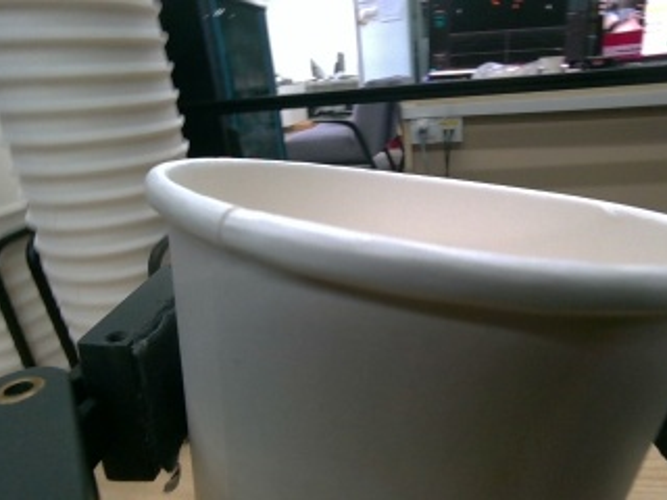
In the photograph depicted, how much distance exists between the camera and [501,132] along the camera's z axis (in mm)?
1466

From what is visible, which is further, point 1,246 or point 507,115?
point 507,115

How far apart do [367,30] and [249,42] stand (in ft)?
6.88

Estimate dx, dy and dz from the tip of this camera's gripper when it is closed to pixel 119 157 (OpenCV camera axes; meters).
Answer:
(-0.120, -0.051, 0.115)

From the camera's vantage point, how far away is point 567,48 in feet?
5.44

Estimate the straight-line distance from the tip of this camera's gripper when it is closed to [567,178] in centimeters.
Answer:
156.9

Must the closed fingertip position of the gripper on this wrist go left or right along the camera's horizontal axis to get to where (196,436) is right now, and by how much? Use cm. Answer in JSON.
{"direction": "left", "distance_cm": 3.7}

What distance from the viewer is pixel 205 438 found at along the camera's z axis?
6.7cm

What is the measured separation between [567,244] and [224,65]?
5.339 ft

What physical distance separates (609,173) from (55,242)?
5.236ft

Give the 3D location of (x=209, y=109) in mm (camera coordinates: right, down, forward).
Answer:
(-352, -404, 1326)

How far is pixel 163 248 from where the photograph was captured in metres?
0.24

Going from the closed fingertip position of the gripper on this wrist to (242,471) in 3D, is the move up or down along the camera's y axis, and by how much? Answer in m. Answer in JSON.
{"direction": "down", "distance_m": 0.024}

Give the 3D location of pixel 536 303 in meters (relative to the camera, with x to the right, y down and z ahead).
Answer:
(0.019, 0.005, 0.041)

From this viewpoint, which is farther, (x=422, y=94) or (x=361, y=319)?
(x=422, y=94)

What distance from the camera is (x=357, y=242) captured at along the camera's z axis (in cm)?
4.3

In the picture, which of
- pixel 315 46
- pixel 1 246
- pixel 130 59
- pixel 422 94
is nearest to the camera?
pixel 130 59

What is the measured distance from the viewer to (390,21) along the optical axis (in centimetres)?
371.4

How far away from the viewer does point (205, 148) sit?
154.6cm

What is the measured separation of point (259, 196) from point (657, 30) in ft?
6.57

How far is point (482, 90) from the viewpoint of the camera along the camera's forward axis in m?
1.07

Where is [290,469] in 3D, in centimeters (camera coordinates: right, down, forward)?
(-0.5, 2.8, 5.8)

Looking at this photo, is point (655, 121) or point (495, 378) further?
point (655, 121)

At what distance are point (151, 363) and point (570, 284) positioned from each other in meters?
0.06

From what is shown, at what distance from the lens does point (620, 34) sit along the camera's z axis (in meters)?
1.59

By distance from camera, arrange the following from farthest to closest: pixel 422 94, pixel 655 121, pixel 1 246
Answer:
pixel 655 121
pixel 422 94
pixel 1 246
